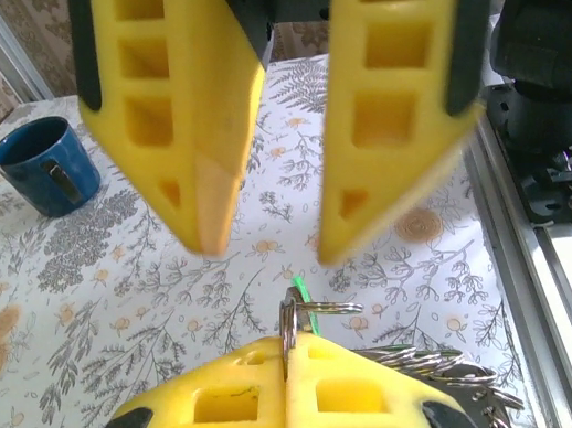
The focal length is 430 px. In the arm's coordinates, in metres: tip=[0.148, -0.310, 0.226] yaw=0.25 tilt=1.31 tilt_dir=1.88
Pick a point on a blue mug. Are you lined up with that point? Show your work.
Blue mug: pixel (41, 163)
Where the gripper would land, going straight down: below the image
Offset right in the image ≈ -0.284 m
Offset up in the image ≈ 0.310 m
Image right, in the arm's axes = (cos(yaw), sin(yaw)) = (cos(0.25), sin(0.25)) = (0.969, 0.247)
Image up, in the arm's axes = (-sin(yaw), cos(yaw)) = (-0.247, 0.969)
Move = offset right × image right + offset up × image up = -0.284 × (0.969, 0.247) + 0.310 × (-0.247, 0.969) = (-0.352, 0.230) m
New position = tip + move = (0.148, -0.310) + (-0.352, 0.230) = (-0.204, -0.080) m
Length of the move = √((-0.352)² + 0.230²) = 0.420 m
Lined up (within 0.02 m)? 0.420 ≥ 0.02, so no
